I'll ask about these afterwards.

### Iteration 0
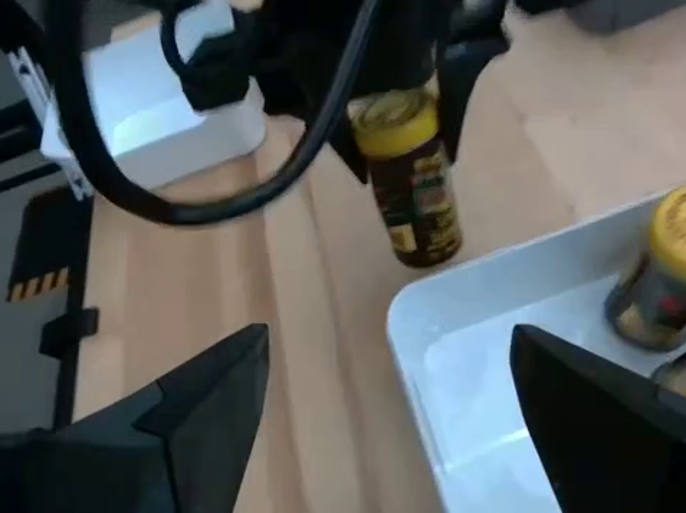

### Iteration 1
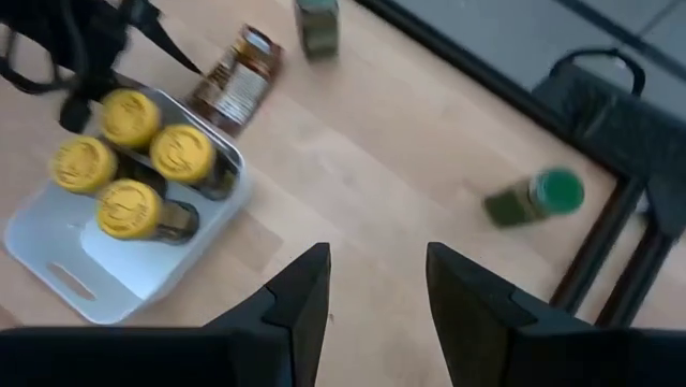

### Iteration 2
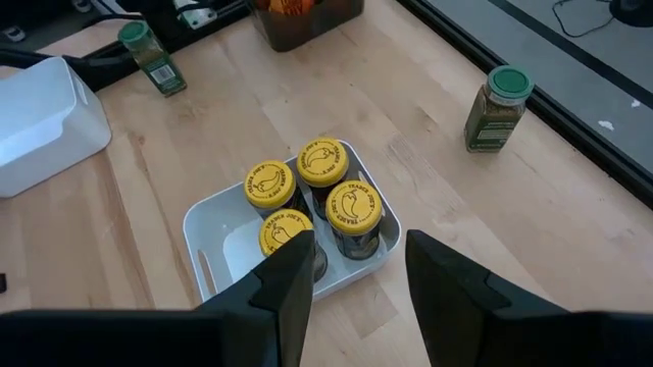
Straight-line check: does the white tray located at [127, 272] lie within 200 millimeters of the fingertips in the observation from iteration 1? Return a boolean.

False

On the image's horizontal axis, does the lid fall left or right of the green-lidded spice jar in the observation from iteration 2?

Left.

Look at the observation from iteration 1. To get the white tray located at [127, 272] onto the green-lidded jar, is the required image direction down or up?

Up.

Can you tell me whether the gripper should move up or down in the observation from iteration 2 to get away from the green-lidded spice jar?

Down.

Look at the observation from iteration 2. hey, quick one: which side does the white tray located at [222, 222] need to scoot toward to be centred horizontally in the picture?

Right.

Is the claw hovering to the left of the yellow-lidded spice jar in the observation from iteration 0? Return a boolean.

True

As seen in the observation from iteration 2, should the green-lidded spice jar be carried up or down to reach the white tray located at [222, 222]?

Down.

